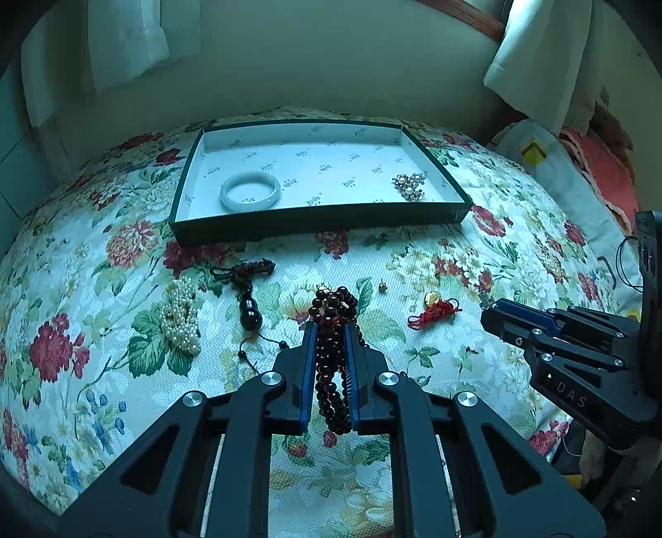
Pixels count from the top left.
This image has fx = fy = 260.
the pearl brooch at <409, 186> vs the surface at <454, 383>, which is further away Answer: The pearl brooch at <409, 186>
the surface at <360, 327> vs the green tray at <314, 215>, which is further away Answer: The green tray at <314, 215>
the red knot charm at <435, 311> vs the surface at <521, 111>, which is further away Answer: The surface at <521, 111>
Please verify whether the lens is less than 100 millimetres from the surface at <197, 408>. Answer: Yes
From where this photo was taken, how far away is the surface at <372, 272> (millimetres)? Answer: ~234 millimetres
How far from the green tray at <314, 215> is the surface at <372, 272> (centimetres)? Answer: ~7.5 centimetres
